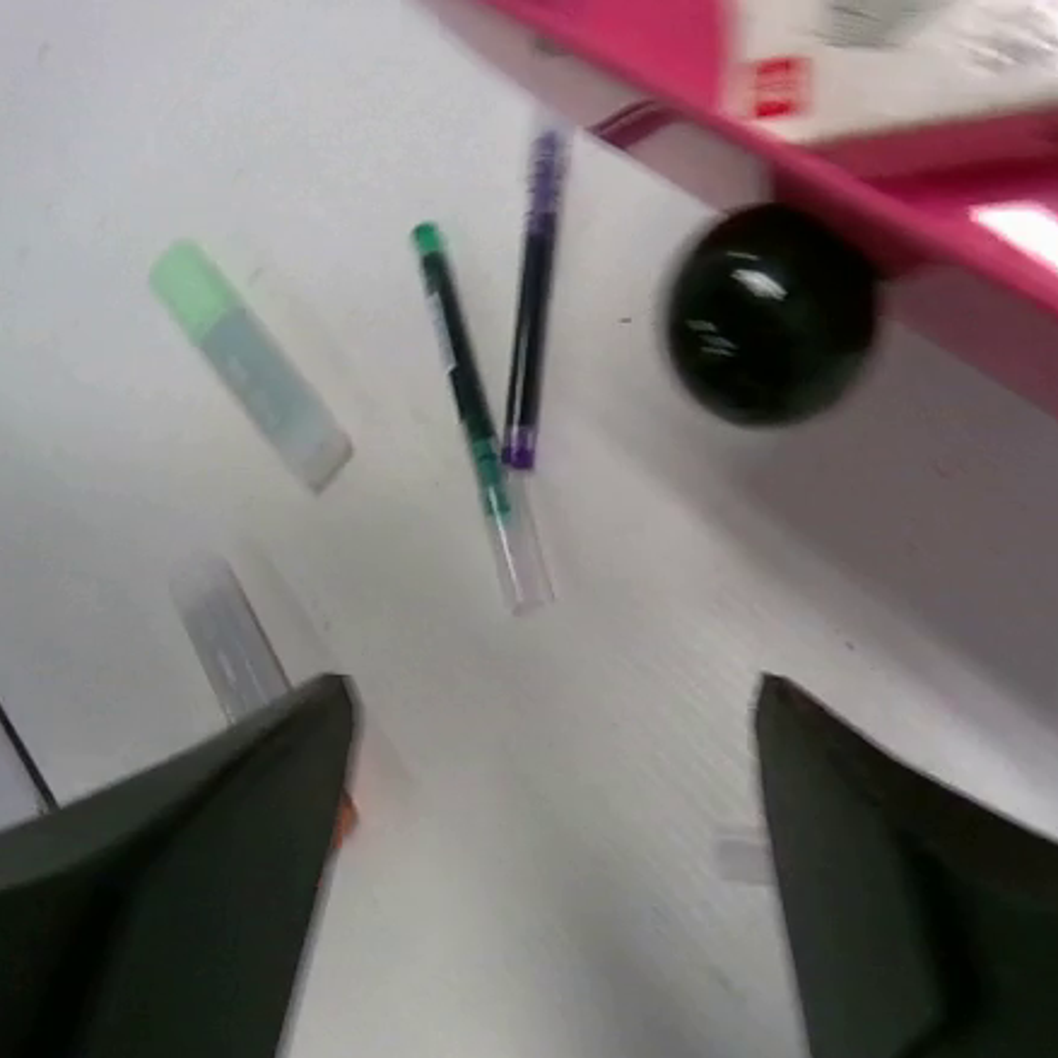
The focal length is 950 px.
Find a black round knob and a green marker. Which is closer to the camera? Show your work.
Black round knob: at (772, 302), depth ≈ 12.3 cm
Green marker: at (285, 408), depth ≈ 34.2 cm
Depths: 12.3 < 34.2
Answer: black round knob
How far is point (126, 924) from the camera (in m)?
0.075
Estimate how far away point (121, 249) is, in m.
0.398
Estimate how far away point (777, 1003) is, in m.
0.249
